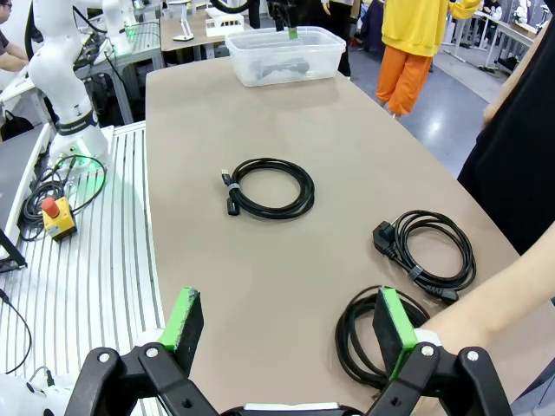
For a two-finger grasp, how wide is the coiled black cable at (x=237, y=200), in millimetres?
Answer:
147 millimetres
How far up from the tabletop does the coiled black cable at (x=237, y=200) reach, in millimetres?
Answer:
24 millimetres
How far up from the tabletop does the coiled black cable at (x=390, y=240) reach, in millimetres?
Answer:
31 millimetres
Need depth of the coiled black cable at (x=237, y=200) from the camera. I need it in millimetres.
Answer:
515 millimetres
